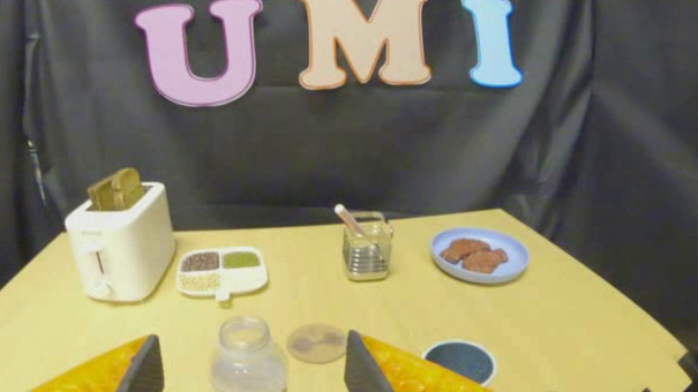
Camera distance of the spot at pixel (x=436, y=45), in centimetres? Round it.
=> It's about 93 cm away.
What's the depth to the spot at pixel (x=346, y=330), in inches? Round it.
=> That's 20 in.
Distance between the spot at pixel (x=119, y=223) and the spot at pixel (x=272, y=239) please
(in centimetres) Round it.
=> About 37 cm, straight-line.
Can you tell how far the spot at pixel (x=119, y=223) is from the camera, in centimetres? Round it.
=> About 46 cm.
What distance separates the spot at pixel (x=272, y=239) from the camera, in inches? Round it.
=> Looks like 31 in.
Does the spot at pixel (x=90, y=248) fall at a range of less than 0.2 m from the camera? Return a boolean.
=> False
